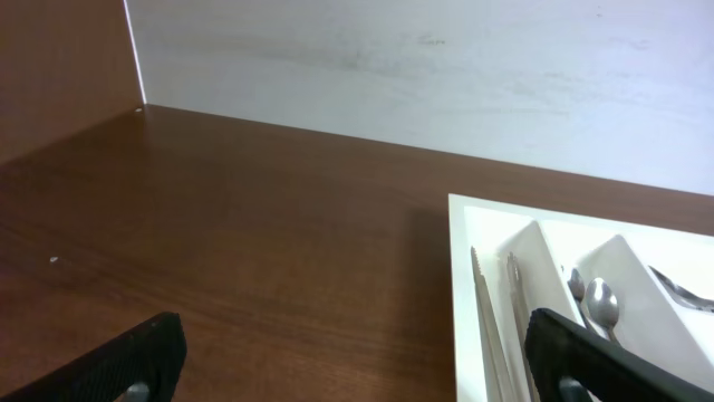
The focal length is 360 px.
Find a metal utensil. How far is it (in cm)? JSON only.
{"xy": [685, 297], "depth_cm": 33.8}
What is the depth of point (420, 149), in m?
0.616
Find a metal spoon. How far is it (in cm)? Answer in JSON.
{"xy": [600, 300], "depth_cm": 32.9}
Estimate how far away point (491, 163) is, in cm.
59.2
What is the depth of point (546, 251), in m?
0.331
